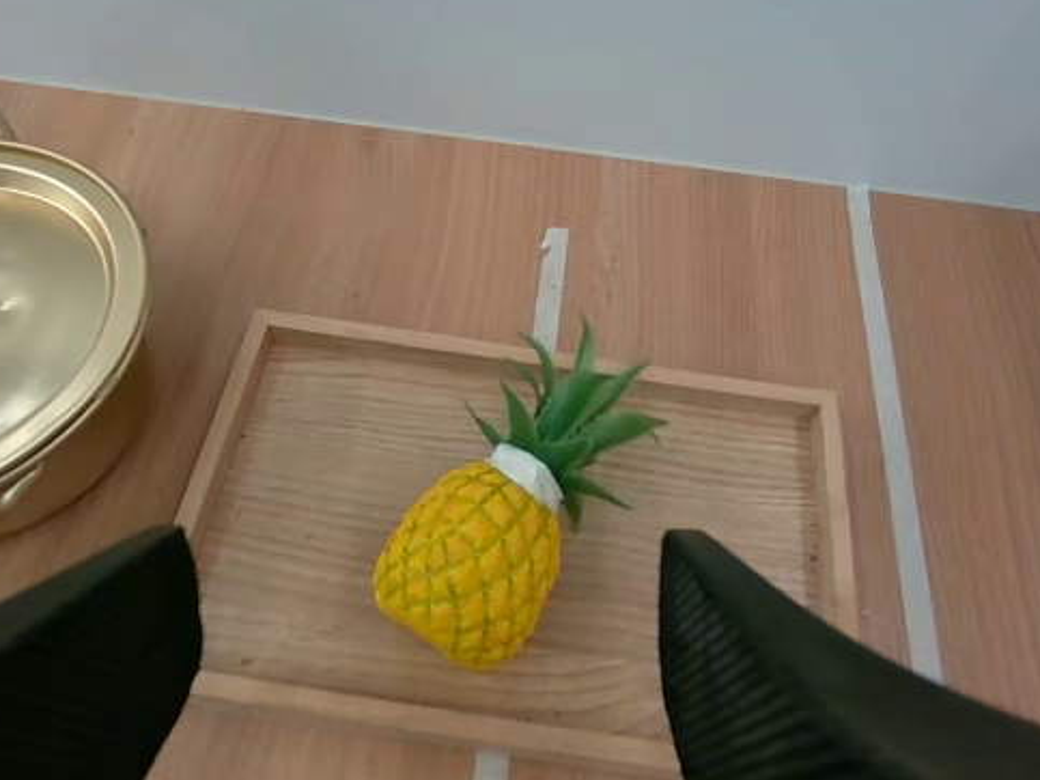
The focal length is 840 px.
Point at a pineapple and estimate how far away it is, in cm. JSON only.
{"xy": [466, 569], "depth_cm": 27.2}
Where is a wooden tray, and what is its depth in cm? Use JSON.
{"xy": [341, 419], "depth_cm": 36.1}
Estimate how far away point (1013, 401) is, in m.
0.40
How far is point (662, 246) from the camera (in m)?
0.44
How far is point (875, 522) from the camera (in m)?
0.36
